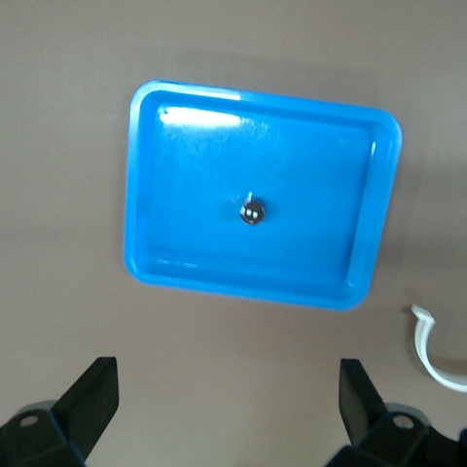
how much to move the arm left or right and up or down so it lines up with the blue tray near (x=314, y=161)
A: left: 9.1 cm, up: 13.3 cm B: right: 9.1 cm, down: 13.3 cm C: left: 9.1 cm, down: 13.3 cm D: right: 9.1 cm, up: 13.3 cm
D
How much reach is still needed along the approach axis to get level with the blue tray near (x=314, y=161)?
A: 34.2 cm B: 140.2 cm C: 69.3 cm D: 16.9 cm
A
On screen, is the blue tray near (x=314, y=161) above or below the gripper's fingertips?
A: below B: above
B
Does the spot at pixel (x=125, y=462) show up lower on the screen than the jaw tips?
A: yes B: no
A
